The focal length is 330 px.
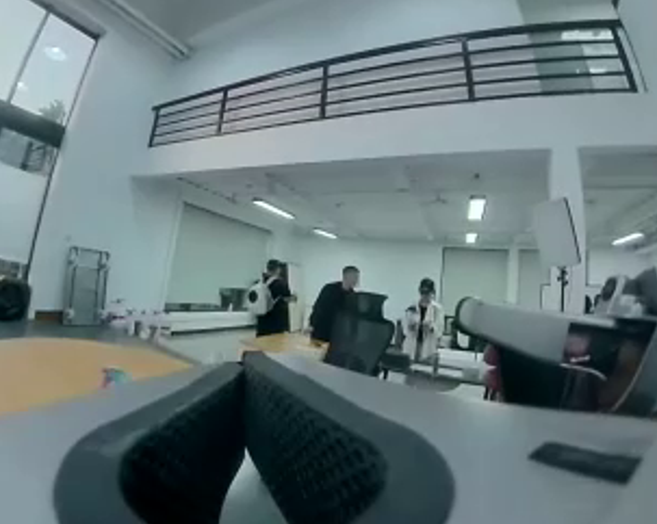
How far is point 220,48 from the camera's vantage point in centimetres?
389.9

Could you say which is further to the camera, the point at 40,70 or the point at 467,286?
the point at 467,286

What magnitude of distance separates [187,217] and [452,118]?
4.524 m

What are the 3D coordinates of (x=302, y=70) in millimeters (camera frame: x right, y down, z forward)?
(-206, -2112, 3245)

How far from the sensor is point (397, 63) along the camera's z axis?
9.436ft

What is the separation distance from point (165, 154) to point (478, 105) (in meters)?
3.656

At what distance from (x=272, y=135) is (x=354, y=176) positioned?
1166 mm

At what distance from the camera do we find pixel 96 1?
2.774 metres

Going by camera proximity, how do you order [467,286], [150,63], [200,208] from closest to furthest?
[150,63] → [200,208] → [467,286]

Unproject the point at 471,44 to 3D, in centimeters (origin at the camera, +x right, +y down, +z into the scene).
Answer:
(145.9, -194.0, 267.0)

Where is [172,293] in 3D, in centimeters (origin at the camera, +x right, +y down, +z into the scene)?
(-265.5, 62.6, 529.2)

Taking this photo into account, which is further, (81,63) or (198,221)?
(198,221)

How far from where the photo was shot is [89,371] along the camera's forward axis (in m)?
0.871

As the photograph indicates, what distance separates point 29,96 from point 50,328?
9.795 ft

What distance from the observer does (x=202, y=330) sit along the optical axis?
608.4 centimetres

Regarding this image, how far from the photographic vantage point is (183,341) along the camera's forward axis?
5085mm

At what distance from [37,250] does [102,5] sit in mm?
3579

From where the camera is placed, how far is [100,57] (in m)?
3.188

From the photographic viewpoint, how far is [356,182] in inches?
160.24

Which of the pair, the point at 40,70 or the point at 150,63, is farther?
the point at 150,63

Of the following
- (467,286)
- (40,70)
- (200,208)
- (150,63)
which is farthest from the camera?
(467,286)

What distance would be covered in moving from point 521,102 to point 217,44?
13.251ft

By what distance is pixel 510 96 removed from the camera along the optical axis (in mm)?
2442
